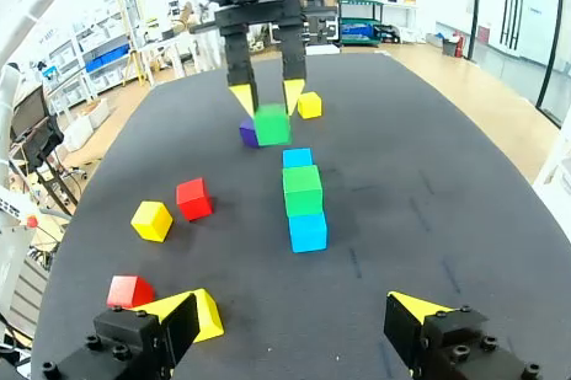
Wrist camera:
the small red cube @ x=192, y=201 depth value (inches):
9.8
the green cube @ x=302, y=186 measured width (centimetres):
2.9
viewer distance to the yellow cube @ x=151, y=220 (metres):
0.229
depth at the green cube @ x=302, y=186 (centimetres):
20.4
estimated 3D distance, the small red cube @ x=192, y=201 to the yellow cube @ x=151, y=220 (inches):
1.9
